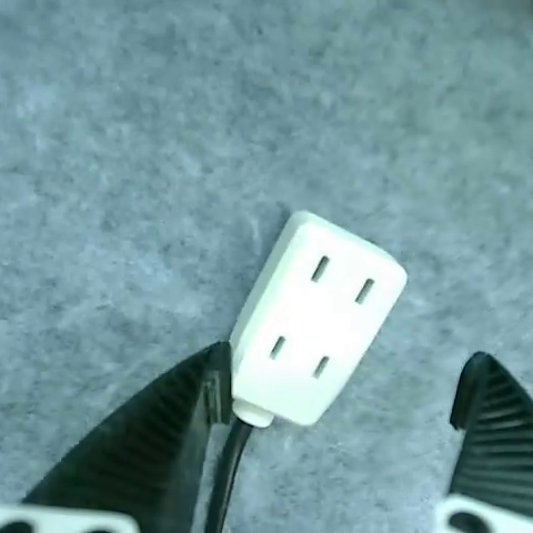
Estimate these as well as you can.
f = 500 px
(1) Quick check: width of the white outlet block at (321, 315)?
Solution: 1.3 inches
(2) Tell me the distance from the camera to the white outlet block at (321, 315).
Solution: 4.7 inches
